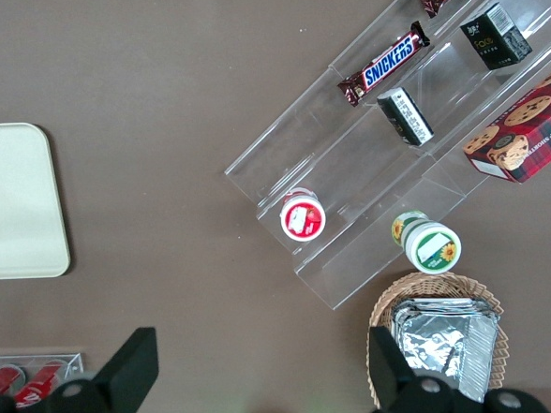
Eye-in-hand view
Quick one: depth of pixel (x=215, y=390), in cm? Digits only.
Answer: 69.9
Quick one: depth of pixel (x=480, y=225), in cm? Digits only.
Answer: 61.1
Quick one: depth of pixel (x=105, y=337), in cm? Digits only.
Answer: 68.1
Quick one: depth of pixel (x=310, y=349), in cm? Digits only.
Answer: 67.3
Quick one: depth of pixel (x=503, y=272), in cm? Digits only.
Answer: 63.2
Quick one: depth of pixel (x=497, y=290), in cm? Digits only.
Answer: 64.2
